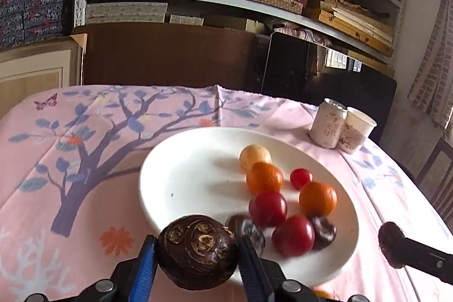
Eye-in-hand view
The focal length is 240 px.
**Judging by the image, how wide do you think the dark round fruit is?**
39 mm

**Give the 3D distance separating the pink tablecloth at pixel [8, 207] and the white plate at pixel [185, 176].**
219 mm

**Which object, the dark round fruit or the white plate, has more distance to the camera?**
the white plate

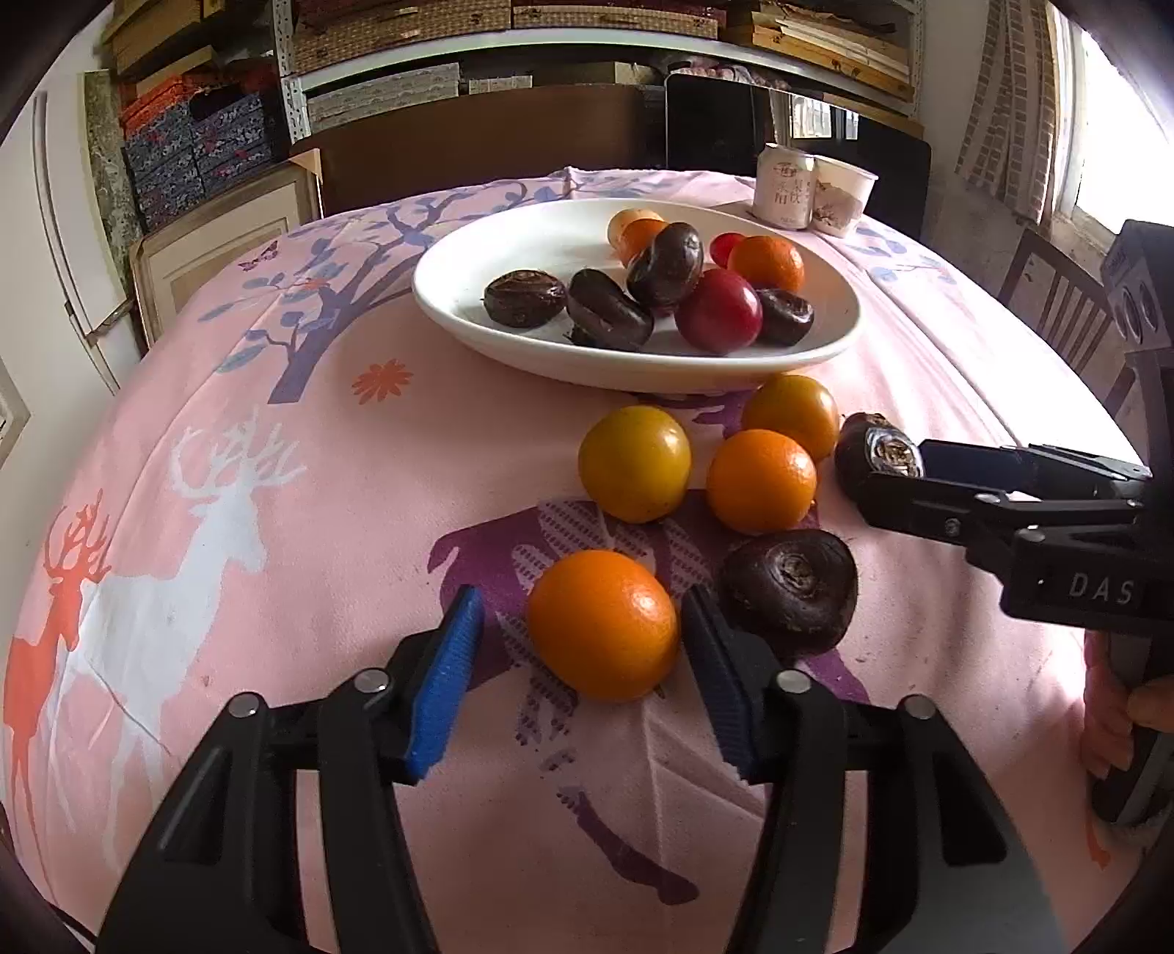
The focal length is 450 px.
**Judging by the image, how wide do you think the loose orange is?**
41 mm

**Give the 3D distance separating the loose orange at pixel [602, 624] and the white plate at pixel [514, 344].**
105 mm

**Which object, the dark fruit or the white plate, has more distance to the camera?**
the white plate

